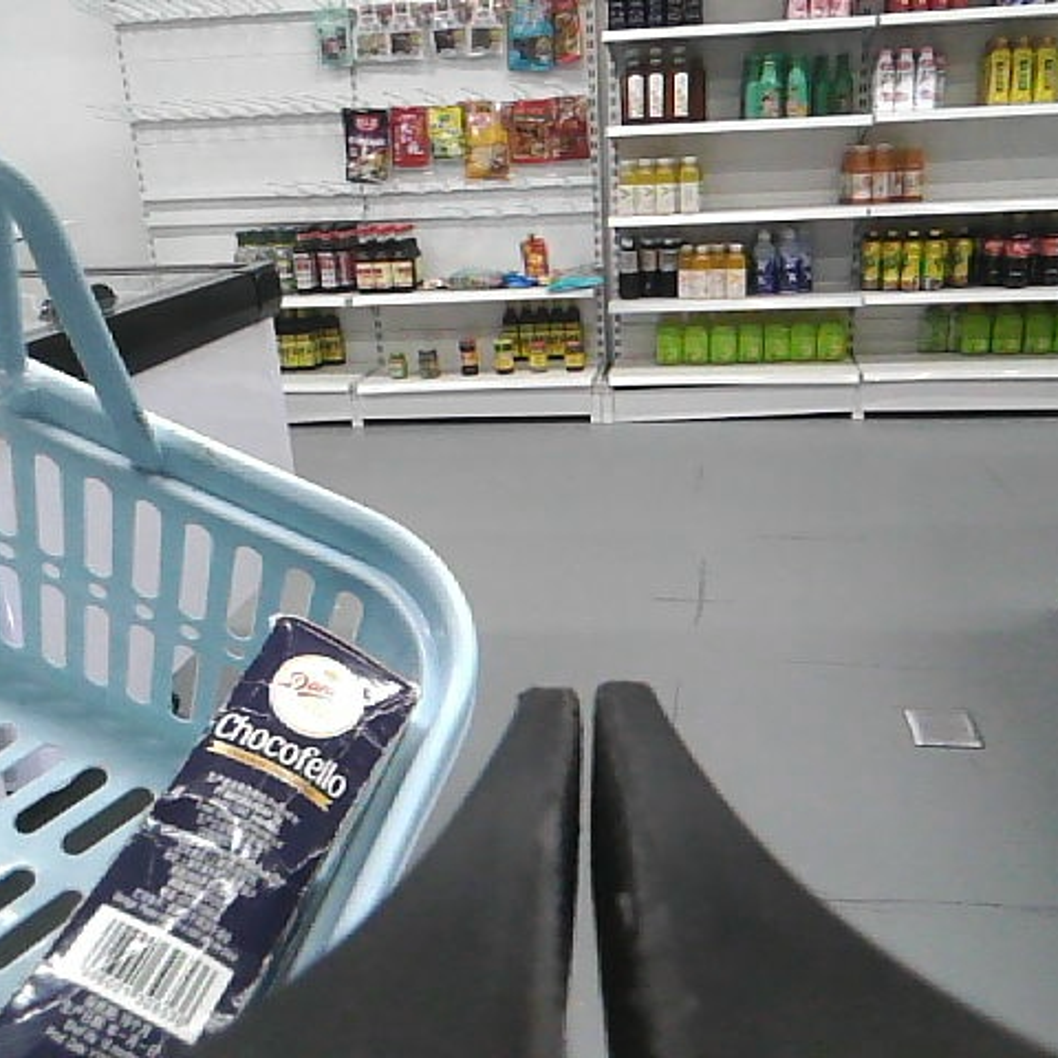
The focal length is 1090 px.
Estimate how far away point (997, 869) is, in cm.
153.9
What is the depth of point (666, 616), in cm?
236.3
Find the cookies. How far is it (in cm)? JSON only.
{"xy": [208, 871], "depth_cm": 23.6}
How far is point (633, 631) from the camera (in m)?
2.302
